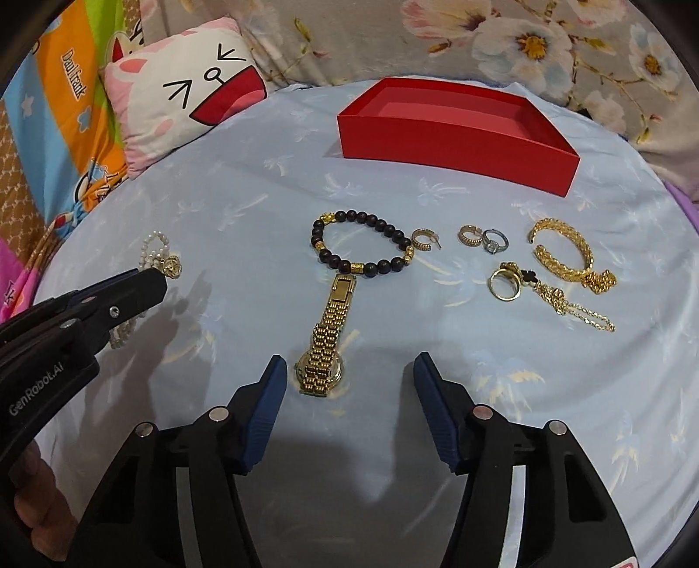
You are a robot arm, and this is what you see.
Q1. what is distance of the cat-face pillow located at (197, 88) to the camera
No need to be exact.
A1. 35 cm

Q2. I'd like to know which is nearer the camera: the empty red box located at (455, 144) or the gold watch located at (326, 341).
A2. the gold watch

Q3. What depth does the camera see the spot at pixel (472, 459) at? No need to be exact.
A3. 6 cm

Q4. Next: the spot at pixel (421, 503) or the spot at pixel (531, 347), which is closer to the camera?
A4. the spot at pixel (421, 503)

